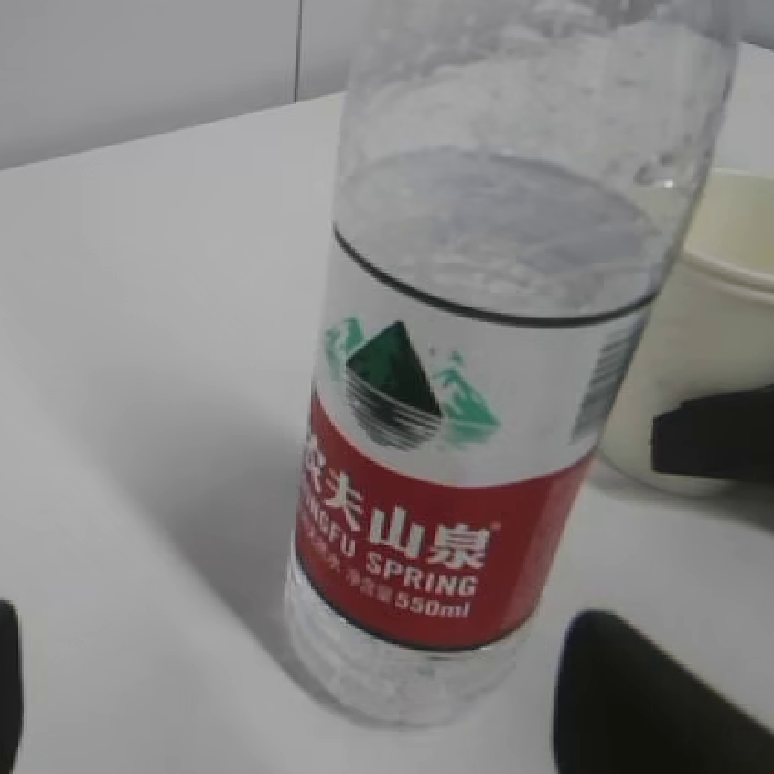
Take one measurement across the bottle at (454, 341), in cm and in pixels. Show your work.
Real size ≈ 5.5 cm
Opposite edges: (324, 315), (623, 375)
Apparent size = √((623 − 324)² + (375 − 315)²) = 305 px
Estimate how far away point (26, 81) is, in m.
0.448
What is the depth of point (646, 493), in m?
0.289
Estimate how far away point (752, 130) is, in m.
0.544
